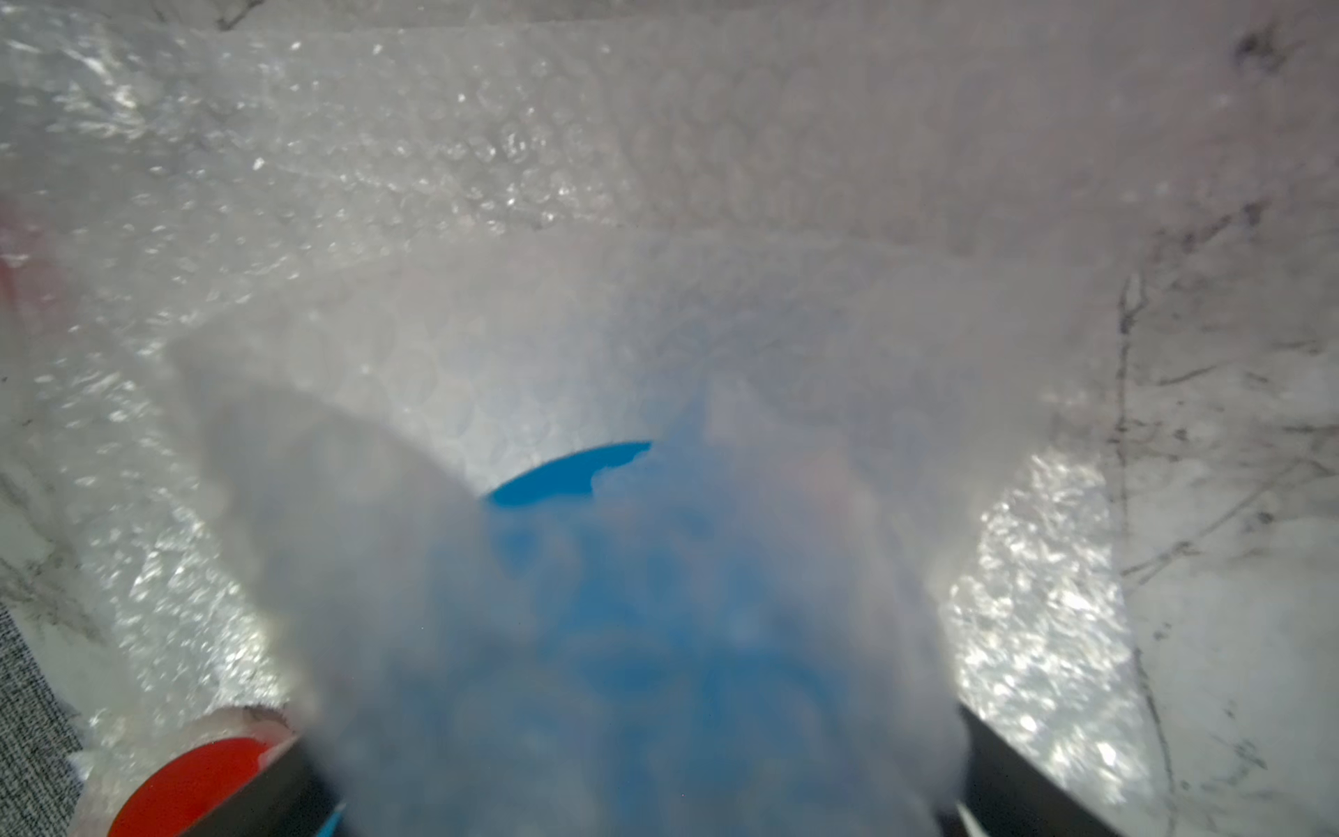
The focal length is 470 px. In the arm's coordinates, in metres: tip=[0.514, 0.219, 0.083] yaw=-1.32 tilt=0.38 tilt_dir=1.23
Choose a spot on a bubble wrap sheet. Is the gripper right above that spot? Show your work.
Bubble wrap sheet: at (211, 167)
Where the gripper would land: (717, 524)
Offset right in the picture ≈ -0.202 m
Offset up in the picture ≈ 0.111 m
Picture right, in the arm's axes = (cos(yaw), sin(yaw)) = (cos(-1.32), sin(-1.32)) = (0.248, -0.969)
Picture up, in the arm's axes = (-sin(yaw), cos(yaw)) = (0.969, 0.248)
Move = offset right × picture right + offset up × picture up = -0.202 × (0.248, -0.969) + 0.111 × (0.969, 0.248) = (0.057, 0.223) m
Target = tip + move = (0.514, 0.219) + (0.057, 0.223) = (0.571, 0.442) m
Length of the move = √(0.057² + 0.223²) = 0.230 m
Lined up (within 0.02 m)? 0.230 ≥ 0.02, so no
